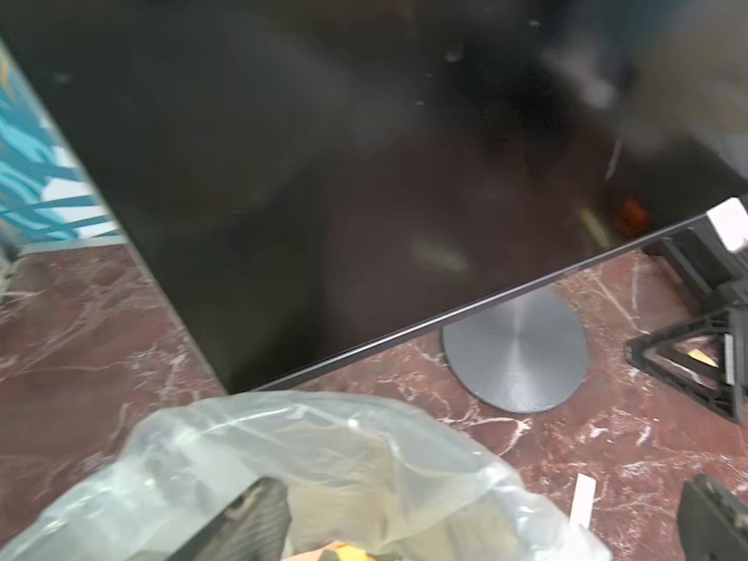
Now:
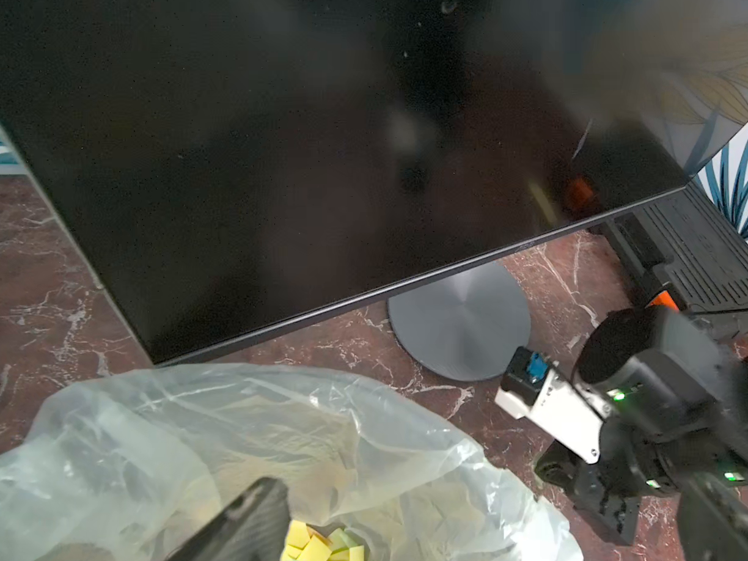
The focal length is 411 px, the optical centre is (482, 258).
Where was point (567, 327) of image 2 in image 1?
[628, 354]
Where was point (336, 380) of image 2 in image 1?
[374, 405]
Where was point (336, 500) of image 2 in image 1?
[386, 526]
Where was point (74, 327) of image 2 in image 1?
[175, 370]
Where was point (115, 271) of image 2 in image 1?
[192, 313]
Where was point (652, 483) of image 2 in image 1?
hidden
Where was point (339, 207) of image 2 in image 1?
[377, 245]
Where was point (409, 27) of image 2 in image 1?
[421, 79]
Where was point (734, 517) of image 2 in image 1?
on the gripper
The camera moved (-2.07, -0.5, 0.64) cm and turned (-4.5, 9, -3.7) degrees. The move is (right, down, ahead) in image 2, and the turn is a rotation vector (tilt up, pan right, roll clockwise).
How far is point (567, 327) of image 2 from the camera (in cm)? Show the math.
In image 1: (628, 354)
Lens distortion: small
Corrected for the turn = (628, 354) rotated by (4.5, -9, 3.7) degrees = (552, 324)
Parallax in x = 552 - 567 = -15 px
Pixels from centre = 552 - 482 = 70 px
Depth = (focal length · move right - pixels from centre · move ahead) / parallax = (411 · (-2.07) - 70 · 0.64) / (-15) = (-850.77 - 44.8) / (-15) = -895.57 / (-15) = 59.7 cm
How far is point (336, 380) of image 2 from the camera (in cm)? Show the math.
In image 1: (374, 405)
Lens distortion: small, but non-square pixels can throw off triangulation
Depth by eye ≈ 18.5 cm
